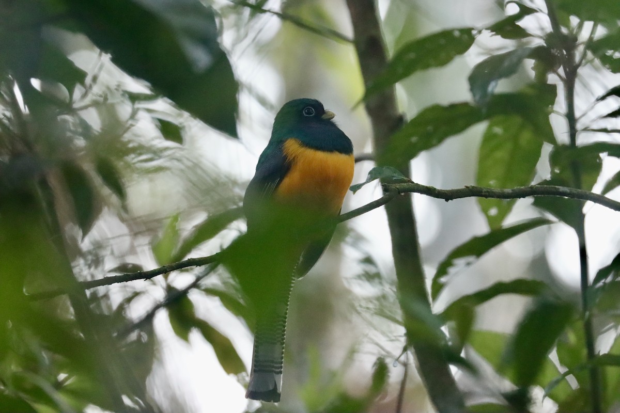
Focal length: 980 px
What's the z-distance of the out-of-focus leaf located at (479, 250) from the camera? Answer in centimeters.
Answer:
Looks like 80.5 cm.
